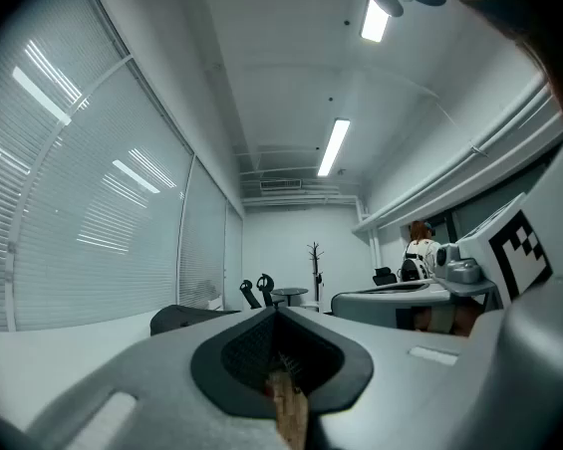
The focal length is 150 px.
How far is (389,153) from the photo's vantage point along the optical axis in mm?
2752

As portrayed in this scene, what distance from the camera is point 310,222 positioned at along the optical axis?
3677 millimetres

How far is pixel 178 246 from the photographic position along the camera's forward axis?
1.106m

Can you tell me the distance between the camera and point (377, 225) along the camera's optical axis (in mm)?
3204

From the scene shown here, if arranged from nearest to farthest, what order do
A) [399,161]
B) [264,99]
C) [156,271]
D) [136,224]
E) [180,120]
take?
[136,224]
[156,271]
[180,120]
[264,99]
[399,161]

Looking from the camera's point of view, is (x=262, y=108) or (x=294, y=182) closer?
(x=262, y=108)

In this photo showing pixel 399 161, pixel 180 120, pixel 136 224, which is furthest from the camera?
pixel 399 161

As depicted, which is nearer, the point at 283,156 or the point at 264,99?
the point at 264,99

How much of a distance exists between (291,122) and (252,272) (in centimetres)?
303.3

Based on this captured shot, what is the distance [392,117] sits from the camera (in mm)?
1995

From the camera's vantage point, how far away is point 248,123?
2.241 meters

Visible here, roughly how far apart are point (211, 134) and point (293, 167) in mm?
1705

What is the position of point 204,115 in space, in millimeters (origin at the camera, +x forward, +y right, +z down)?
(1561, -947, -1402)

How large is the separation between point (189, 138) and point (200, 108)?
567 mm

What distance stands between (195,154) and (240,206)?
1.900m

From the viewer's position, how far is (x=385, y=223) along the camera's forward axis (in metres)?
3.015

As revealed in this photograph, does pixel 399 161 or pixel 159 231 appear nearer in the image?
pixel 159 231

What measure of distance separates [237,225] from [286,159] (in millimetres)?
1734

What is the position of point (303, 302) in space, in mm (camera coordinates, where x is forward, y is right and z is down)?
(3071, 497, 1702)

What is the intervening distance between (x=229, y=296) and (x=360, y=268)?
9.875ft

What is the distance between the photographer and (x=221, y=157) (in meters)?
2.194

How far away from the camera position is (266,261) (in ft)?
10.861

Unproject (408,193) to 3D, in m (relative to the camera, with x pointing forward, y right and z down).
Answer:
(1.935, 1.937, -0.508)
